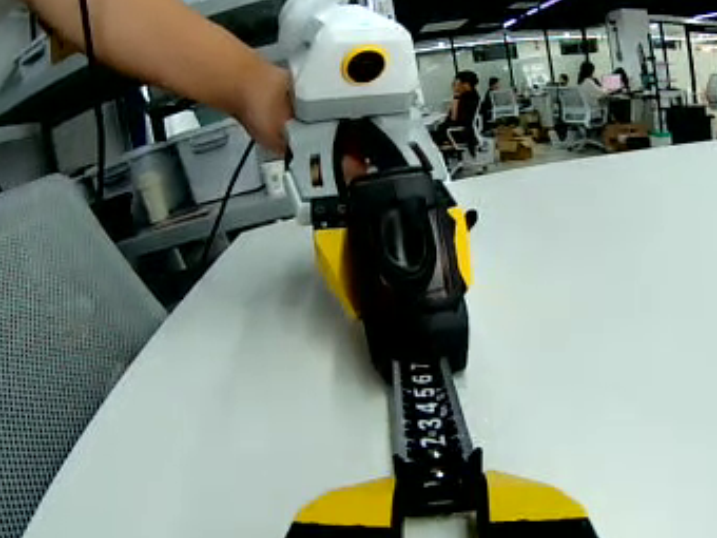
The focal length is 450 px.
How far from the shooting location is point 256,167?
1290 millimetres

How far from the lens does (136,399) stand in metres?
0.234

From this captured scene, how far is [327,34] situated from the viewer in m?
0.223

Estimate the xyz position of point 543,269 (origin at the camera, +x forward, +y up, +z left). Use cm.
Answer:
(27.0, 0.0, -11.8)

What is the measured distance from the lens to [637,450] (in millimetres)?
115

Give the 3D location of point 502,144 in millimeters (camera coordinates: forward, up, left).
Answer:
(4853, 1462, -1645)

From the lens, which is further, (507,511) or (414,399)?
(414,399)

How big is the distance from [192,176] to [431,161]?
119.1 cm

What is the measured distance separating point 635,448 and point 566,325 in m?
0.090

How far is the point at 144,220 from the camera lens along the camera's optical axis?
4.179 feet

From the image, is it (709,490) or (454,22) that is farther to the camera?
(454,22)

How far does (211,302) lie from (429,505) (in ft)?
0.965

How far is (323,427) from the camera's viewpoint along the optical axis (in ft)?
0.582

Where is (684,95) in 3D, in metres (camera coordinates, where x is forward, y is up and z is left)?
(4.089, 2.181, -3.885)

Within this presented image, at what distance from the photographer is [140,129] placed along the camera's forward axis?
242.8cm

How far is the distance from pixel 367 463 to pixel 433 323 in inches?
2.43

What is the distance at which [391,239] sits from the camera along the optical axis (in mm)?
183

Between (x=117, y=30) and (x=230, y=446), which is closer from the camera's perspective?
(x=230, y=446)

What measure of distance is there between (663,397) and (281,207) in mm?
1036

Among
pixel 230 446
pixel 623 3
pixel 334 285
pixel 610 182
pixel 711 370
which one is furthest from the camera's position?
pixel 623 3

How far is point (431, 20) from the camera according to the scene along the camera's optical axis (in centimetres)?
527.4

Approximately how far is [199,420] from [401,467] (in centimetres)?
12.2

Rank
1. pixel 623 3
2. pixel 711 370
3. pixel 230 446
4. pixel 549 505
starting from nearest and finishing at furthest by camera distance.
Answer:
pixel 549 505 → pixel 711 370 → pixel 230 446 → pixel 623 3
